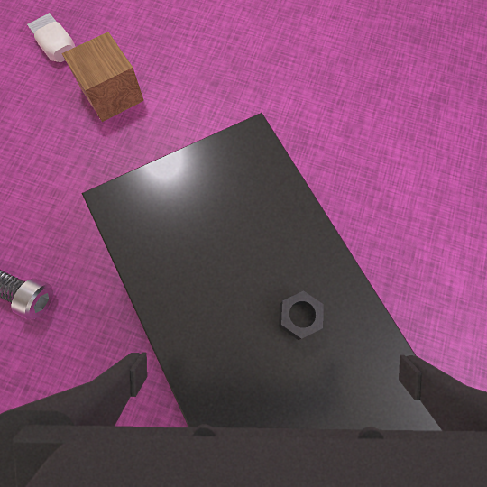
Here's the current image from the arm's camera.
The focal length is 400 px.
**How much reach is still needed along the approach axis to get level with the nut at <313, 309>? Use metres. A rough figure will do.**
0.05

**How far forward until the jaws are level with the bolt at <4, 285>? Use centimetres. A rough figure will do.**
11

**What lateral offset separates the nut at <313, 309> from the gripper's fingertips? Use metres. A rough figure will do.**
0.02 right

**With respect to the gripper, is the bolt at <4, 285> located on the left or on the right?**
left

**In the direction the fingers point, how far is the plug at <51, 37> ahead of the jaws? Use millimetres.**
189

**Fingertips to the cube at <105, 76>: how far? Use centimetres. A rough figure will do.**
24

